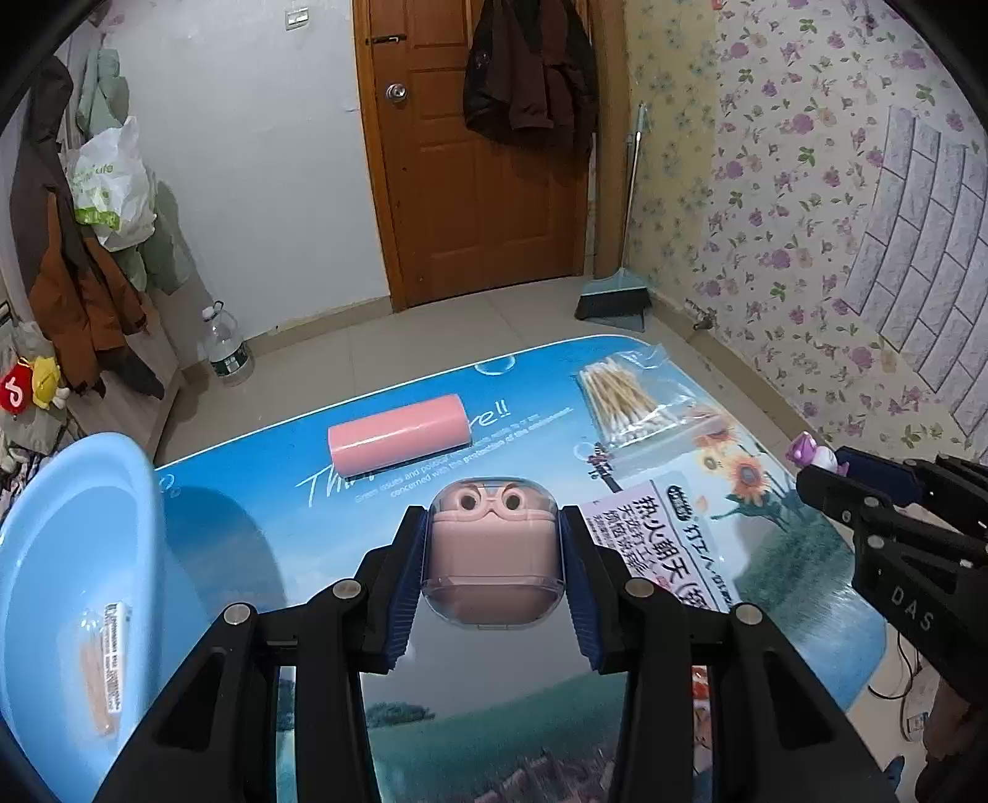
Guess the length of the pink cylindrical roll near x=427, y=427.
Answer:
9 cm
Let's figure out how wide the pink cylindrical roll near x=427, y=427 is.
Answer:
3 cm
Where along the depth axis is the pink cylindrical roll near x=427, y=427, counting from the camera?
Answer:
23 cm
